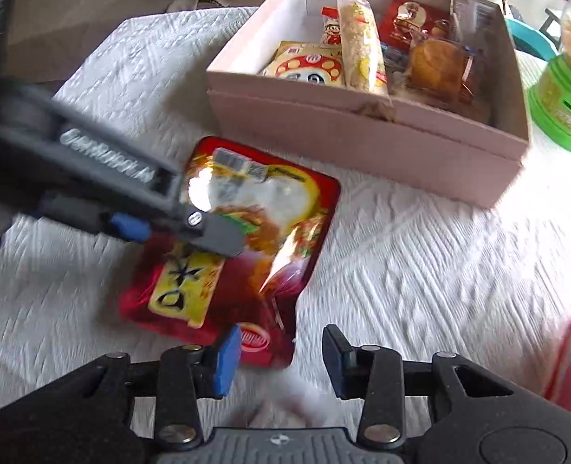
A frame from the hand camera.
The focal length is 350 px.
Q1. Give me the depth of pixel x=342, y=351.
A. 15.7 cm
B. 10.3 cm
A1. B. 10.3 cm

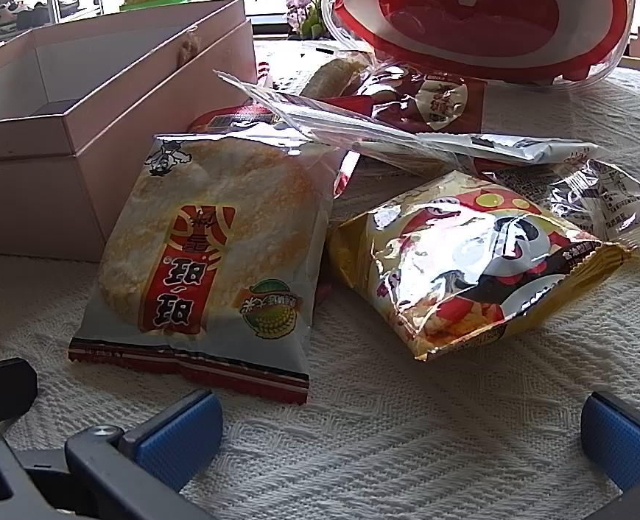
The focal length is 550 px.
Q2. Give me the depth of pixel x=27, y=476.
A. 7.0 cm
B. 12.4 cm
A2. A. 7.0 cm

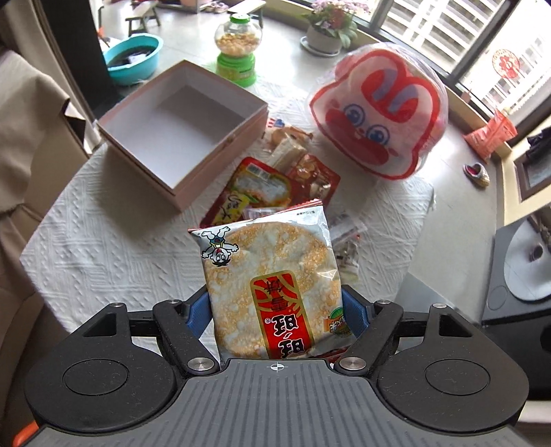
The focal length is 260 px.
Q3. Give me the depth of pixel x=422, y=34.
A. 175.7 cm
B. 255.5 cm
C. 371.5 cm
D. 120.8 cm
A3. D. 120.8 cm

